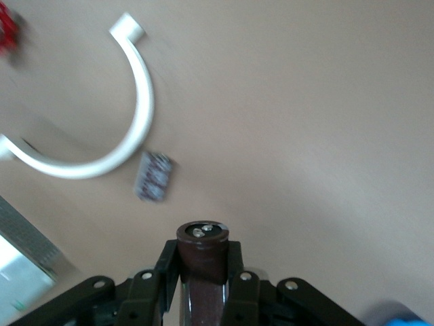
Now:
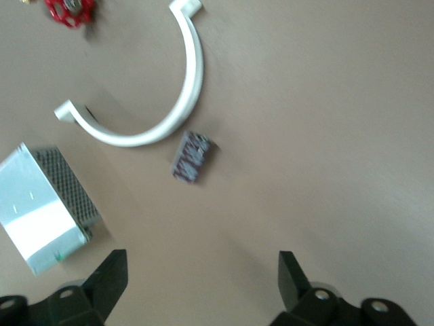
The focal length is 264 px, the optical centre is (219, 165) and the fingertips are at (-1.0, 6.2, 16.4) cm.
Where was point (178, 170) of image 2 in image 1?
[143, 192]
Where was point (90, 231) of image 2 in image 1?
[53, 269]
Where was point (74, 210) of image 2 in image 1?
[30, 252]
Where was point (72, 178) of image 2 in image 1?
[18, 218]
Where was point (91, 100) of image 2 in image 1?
[30, 131]
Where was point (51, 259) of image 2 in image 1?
[9, 310]
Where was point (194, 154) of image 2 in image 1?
[158, 174]
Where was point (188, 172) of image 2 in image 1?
[154, 192]
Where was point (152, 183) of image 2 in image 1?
[115, 207]
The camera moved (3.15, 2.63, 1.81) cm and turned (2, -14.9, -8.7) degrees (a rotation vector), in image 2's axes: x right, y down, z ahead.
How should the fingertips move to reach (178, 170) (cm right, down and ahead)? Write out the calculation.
Same point in image 1: (143, 192)
Lens distortion: small
Without the rotation = (143, 192) rotated by (-2, 14.9, 8.7) degrees = (210, 194)
Parallax in x = 210 − 178 = 32 px
Pixels from centre = 210 − 219 = -9 px
Depth = (focal length × move right − pixels from centre × move ahead) / parallax = (264 × 3.15 − (-9) × 1.81) / 32 = (831.6 − (-16.29)) / 32 = 847.89 / 32 = 26.5 cm
Right of the camera = (x − centre x) × depth / focal length = (178 − 219) × 26.5 / 264 = -4.1 cm
Down from the camera = (y − centre y) × depth / focal length = (170 − 165) × 26.5 / 264 = 0.5 cm
From the fingertips = (right, down, depth) − fingertips = (-4.1, 0.5, 26.5) − (-1.0, 6.2, 16.4) = (-3.1, -5.7, 10.1) cm
Between the fingers? no
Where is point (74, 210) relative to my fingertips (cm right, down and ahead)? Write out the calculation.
Same point in image 1: (30, 252)
Lens distortion: small
Without the rotation = (30, 252) rotated by (-2, 14.9, 8.7) degrees = (108, 229)
Parallax in x = 108 − 74 = 34 px
Pixels from centre = 108 − 219 = -111 px
Depth = (focal length × move right − pixels from centre × move ahead) / parallax = (264 × 3.15 − (-111) × 1.81) / 34 = (831.6 − (-200.91)) / 34 = 1032.51 / 34 = 30.4 cm
Right of the camera = (x − centre x) × depth / focal length = (74 − 219) × 30.4 / 264 = -16.7 cm
Down from the camera = (y − centre y) × depth / focal length = (210 − 165) × 30.4 / 264 = 5.2 cm
From the fingertips = (right, down, depth) − fingertips = (-16.7, 5.2, 30.4) − (-1.0, 6.2, 16.4) = (-15.7, -1.0, 14.0) cm
Between the fingers? no
